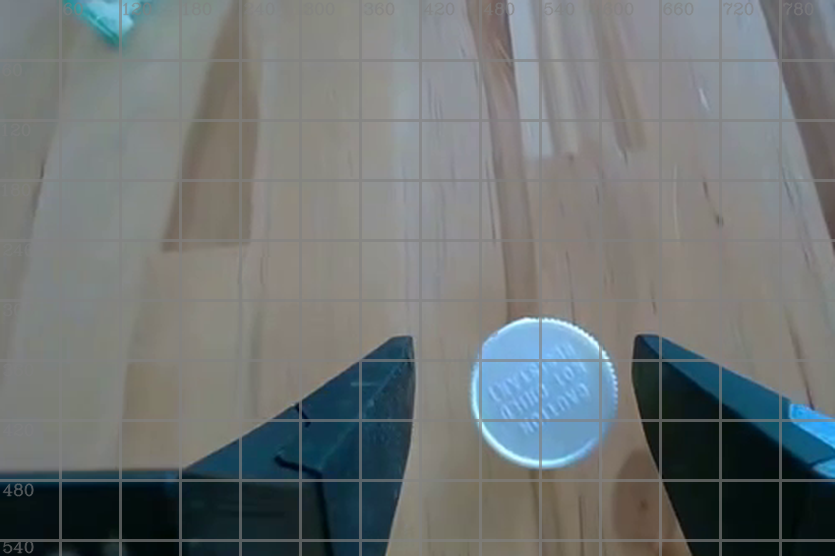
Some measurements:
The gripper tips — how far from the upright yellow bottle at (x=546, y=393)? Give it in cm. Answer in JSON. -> {"value_cm": 1.5}
